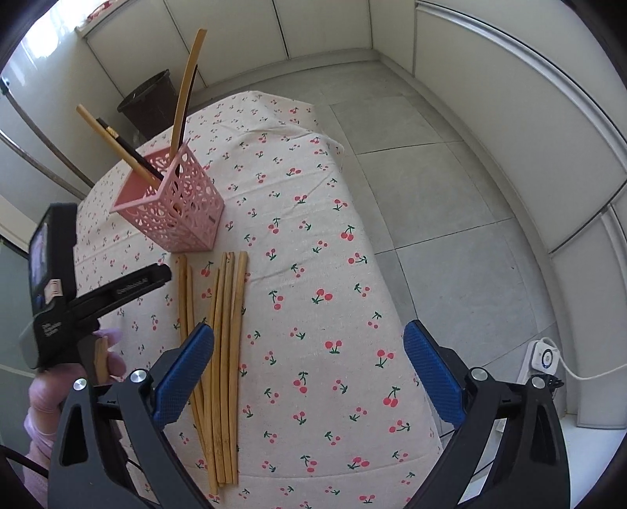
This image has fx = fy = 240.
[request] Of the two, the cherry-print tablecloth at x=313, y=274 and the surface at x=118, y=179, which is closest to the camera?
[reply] The cherry-print tablecloth at x=313, y=274.
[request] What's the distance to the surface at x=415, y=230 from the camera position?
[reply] ~19.7 in.
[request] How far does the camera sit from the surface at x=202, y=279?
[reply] ~9.5 in.
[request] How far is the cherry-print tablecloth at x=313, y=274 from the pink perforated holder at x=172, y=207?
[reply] ~5.5 in.
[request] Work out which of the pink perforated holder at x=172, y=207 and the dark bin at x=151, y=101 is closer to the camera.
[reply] The pink perforated holder.
